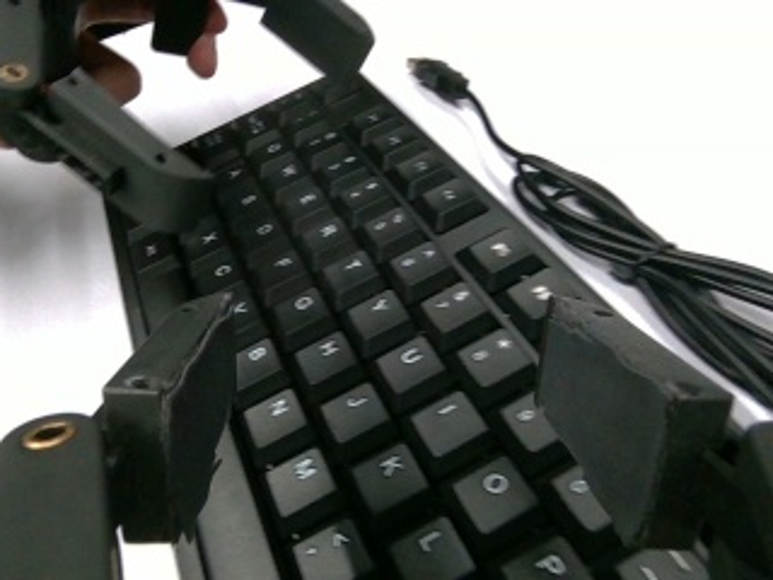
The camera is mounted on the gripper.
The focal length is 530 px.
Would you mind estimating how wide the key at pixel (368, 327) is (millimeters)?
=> 15 millimeters
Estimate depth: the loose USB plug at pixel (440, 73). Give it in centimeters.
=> 23.9 centimeters
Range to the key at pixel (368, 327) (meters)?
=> 0.149 meters
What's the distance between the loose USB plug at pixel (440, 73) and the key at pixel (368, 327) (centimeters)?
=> 14.7 centimeters
